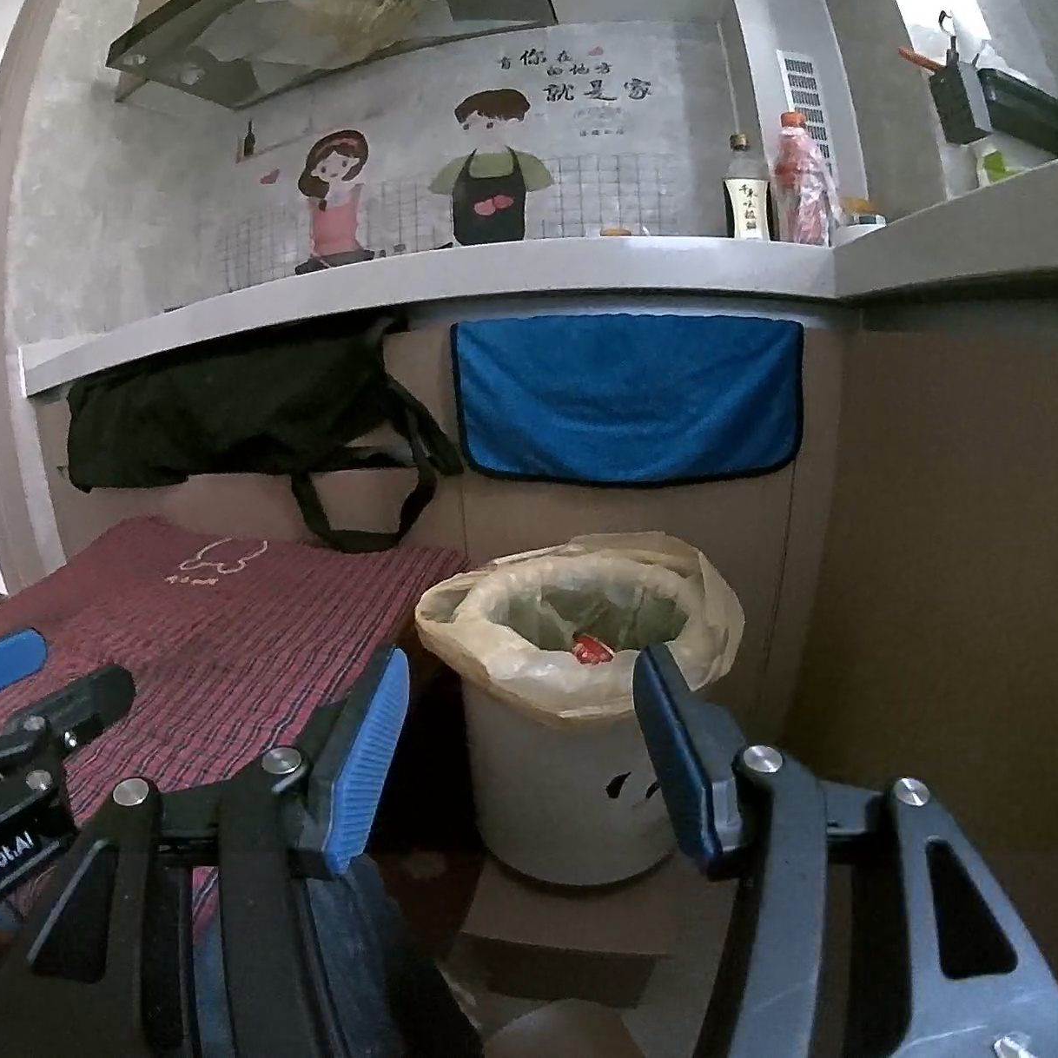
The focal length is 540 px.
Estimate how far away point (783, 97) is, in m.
0.642
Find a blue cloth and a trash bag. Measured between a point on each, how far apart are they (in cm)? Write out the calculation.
Blue cloth: at (602, 397), depth: about 52.1 cm
Trash bag: at (549, 628), depth: about 54.7 cm
Offset in the image plane: about 24.1 cm
Depth offset = 54.7 - 52.1 = 2.6 cm
Distance = sqrt(offset in the image plane^2 + depth offset^2) = sqrt(24.1^2 + 2.6^2) = 24.2 cm
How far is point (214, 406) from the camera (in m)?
0.609
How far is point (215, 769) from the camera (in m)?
0.275
